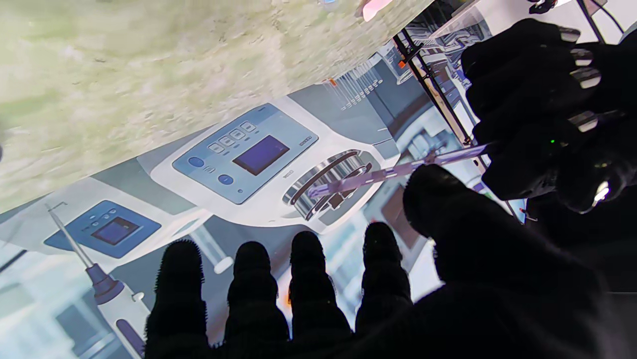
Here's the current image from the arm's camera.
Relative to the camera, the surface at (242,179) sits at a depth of 0.617 metres.
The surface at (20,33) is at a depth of 0.166 metres.
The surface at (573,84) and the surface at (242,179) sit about 0.572 metres from each other.
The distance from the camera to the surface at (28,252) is 0.401 metres.
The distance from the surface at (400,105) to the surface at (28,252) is 1.132 metres.
